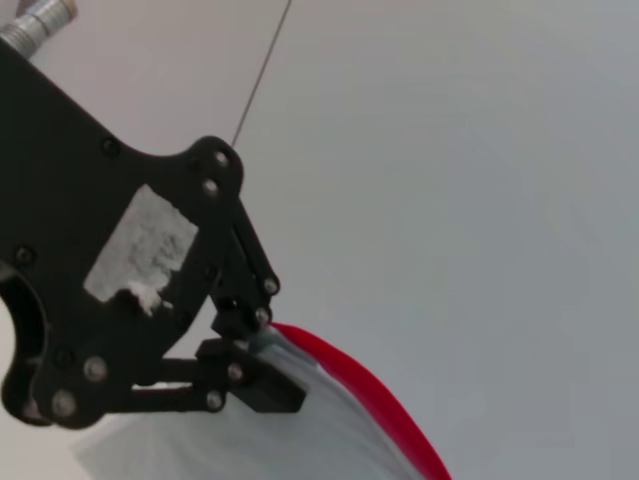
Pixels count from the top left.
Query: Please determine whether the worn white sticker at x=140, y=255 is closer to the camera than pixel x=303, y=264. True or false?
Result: True.
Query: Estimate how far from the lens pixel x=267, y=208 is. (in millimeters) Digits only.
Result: 444
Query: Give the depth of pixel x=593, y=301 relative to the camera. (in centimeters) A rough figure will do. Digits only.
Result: 33
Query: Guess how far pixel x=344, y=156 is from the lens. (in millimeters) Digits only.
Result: 411
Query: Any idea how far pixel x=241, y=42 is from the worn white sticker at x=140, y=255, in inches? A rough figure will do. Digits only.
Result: 14
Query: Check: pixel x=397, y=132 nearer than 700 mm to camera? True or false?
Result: True.
